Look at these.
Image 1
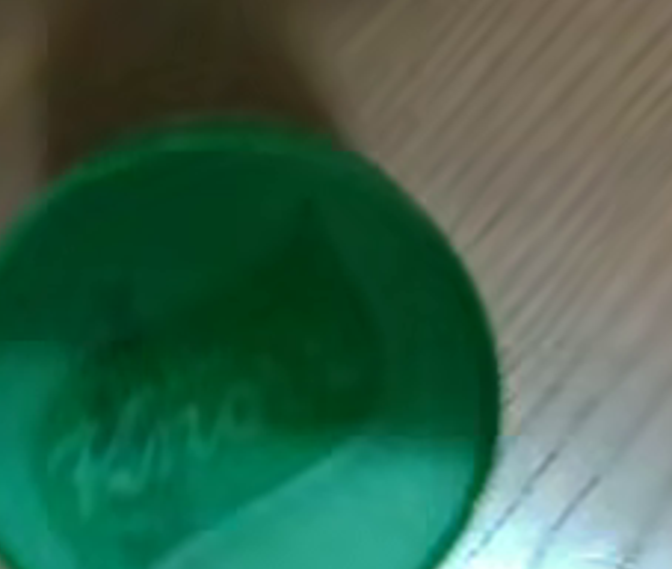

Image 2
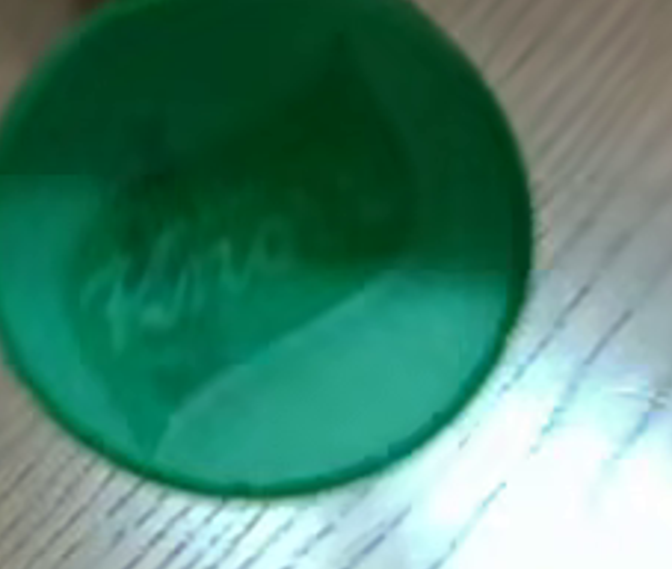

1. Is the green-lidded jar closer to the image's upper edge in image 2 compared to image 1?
Yes.
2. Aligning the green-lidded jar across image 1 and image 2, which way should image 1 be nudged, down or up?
Up.
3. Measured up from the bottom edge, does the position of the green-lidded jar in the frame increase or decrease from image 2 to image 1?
Decrease.
